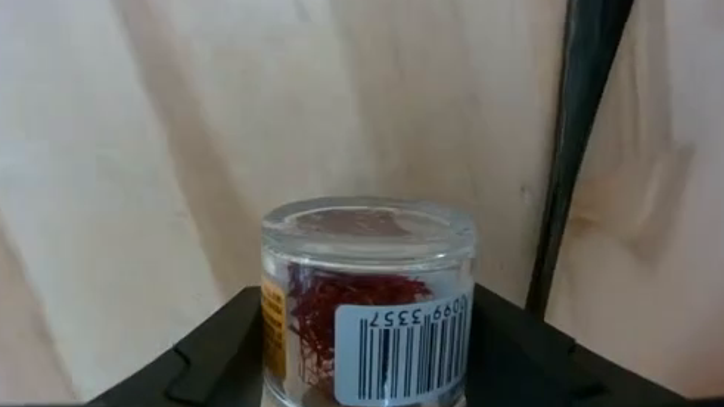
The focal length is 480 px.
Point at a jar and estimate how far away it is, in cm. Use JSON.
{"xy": [369, 258], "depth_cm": 7.5}
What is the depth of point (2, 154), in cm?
11.0
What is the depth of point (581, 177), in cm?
12.3
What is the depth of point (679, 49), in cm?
11.7
